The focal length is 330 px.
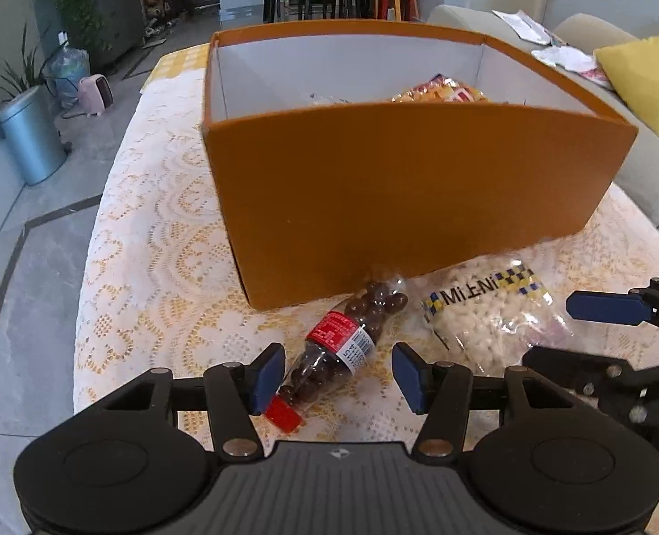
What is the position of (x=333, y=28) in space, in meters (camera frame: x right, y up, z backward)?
(0.002, 0.220, -0.249)

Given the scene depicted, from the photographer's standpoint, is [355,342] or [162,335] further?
[162,335]

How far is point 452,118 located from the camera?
0.12 meters

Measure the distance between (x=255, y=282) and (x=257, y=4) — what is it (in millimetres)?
5024

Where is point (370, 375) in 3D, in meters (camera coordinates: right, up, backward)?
(0.022, -0.057, -0.169)

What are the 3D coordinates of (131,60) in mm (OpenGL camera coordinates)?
(-1817, 1905, -2210)

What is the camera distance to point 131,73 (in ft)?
6.17

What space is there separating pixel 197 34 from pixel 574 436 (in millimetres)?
3914

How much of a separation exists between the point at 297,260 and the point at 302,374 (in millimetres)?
56

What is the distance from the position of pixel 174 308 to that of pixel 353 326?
115 mm

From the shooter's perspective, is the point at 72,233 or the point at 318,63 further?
the point at 72,233

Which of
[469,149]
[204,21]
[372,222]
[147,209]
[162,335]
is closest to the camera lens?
[469,149]

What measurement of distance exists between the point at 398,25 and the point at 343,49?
2.43 inches

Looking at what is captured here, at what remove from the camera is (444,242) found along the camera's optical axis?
0.19m

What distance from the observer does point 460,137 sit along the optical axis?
130 mm

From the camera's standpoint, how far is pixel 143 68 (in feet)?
6.40

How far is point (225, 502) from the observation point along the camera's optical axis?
0.04 metres

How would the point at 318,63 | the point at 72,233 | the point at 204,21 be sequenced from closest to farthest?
the point at 318,63, the point at 72,233, the point at 204,21

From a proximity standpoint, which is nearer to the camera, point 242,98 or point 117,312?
point 117,312

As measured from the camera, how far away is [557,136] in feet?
0.47

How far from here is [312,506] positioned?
0.04m

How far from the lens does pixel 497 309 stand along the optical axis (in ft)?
0.55

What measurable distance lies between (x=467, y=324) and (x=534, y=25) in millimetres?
1339
